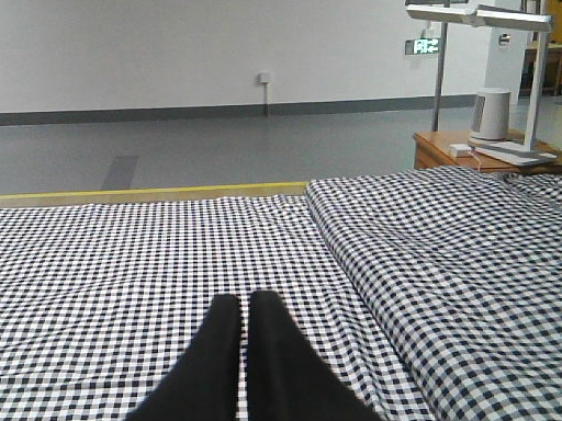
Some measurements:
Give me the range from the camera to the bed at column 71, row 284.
Depth: 42.1in.
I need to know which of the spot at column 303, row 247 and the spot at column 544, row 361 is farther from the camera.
The spot at column 303, row 247.
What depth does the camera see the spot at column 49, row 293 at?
Its depth is about 40.8in.
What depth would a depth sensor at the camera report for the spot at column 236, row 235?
That's 50.7in.
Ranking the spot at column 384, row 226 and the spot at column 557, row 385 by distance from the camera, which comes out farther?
The spot at column 384, row 226 is farther.
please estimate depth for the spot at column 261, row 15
177.1in.
